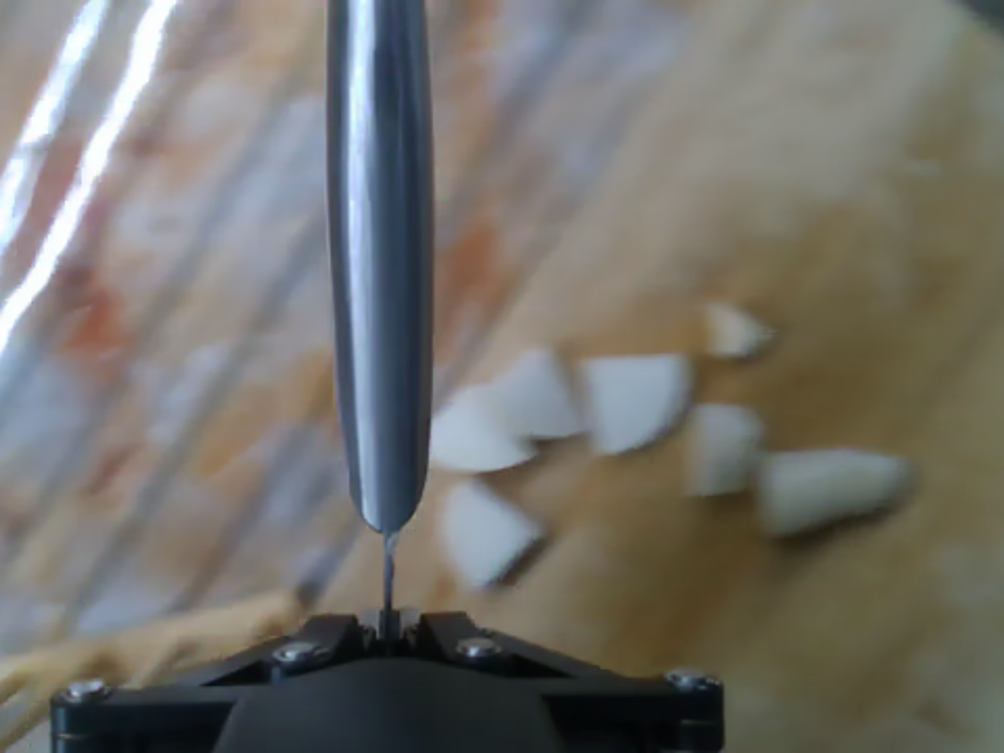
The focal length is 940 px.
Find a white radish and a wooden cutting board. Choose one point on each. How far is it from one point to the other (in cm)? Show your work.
White radish: pixel (825, 488), depth ≈ 32.7 cm
Wooden cutting board: pixel (833, 191), depth ≈ 32.2 cm
Difference in the image plane ≈ 10.1 cm
Depth difference = 32.7 - 32.2 = 0.5 cm
Straight-line distance = √(difference in the image plane² + depth difference²) = √(10.1² + 0.5²) = 10.1 cm
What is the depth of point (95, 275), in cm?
41.0
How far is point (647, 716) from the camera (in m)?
0.117
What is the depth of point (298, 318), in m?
0.392
